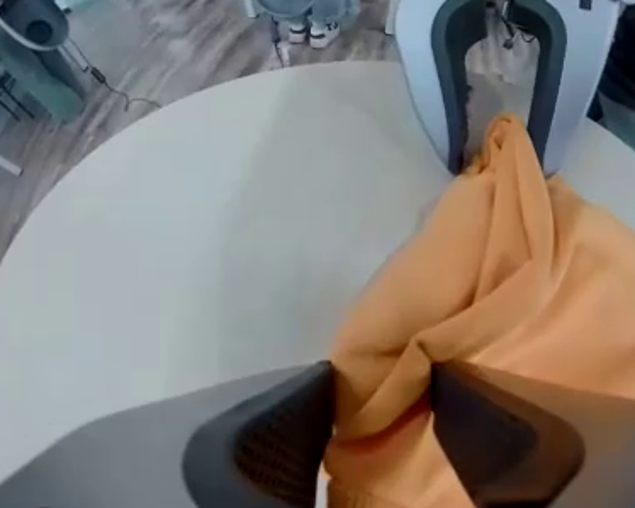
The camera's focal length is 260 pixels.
<question>Along the viewing direction, how far away is the spot at column 206, row 80?
a. 0.663 m
b. 1.192 m
c. 0.205 m
d. 0.369 m</question>
<answer>b</answer>
<question>Which one is more distant from the lens: the spot at column 265, row 114 or the spot at column 191, row 65?
a. the spot at column 191, row 65
b. the spot at column 265, row 114</question>
<answer>a</answer>
<question>How far does the spot at column 542, row 160 lie from the point of view of this shot?
a. 0.090 m
b. 0.009 m
c. 0.020 m
d. 0.042 m</question>
<answer>a</answer>
<question>How do the spot at column 406, row 114 and the spot at column 228, row 48 compare, which is closer to the camera?
a. the spot at column 228, row 48
b. the spot at column 406, row 114</question>
<answer>b</answer>
<question>What is the true 3D distance from the spot at column 265, row 114 to the spot at column 228, row 48?
a. 0.941 m
b. 0.556 m
c. 2.699 m
d. 1.594 m</question>
<answer>d</answer>
